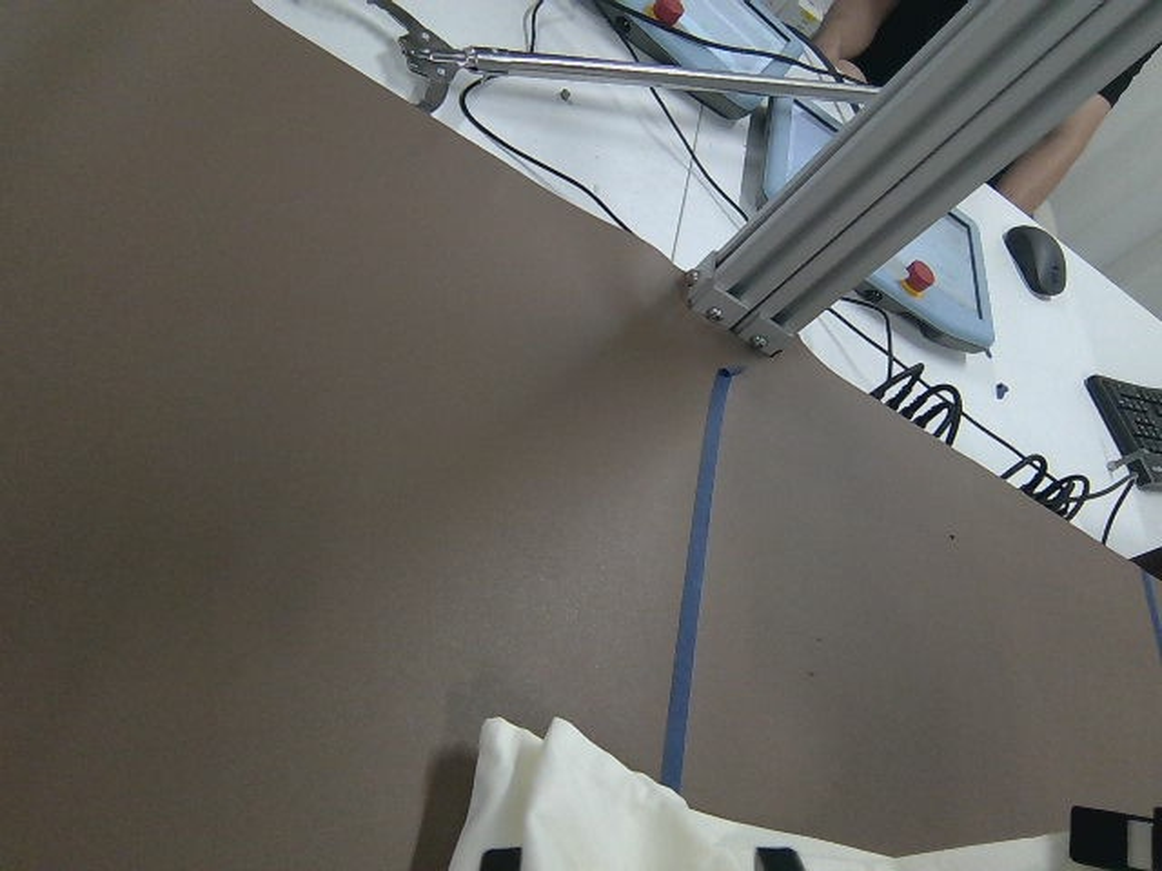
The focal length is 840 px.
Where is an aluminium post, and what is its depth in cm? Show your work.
Location: (872, 166)
Opposite edges: (877, 95), (963, 198)
Size in pixels = sqrt((963 - 877)^2 + (198 - 95)^2) = 134 px
True size: about 6.5 cm
Distance from the camera = focal length * true size / size in pixels = 840 * 6.5 / 134 = 40.7 cm
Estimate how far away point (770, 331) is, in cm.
49.4
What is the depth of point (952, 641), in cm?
48.1
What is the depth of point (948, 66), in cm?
36.7
